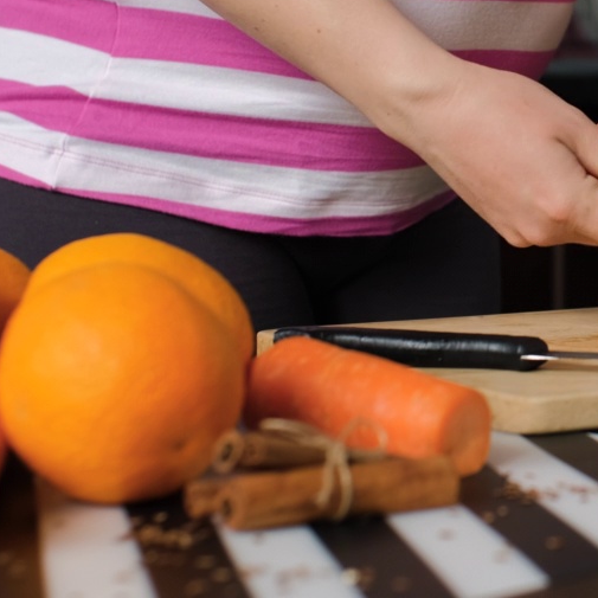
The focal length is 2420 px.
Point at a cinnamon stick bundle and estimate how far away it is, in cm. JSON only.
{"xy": [323, 492], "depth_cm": 71.0}
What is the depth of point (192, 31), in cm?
108.9
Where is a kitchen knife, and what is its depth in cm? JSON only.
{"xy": [478, 348], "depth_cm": 93.7}
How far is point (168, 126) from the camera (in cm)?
109.7
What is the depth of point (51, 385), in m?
0.714
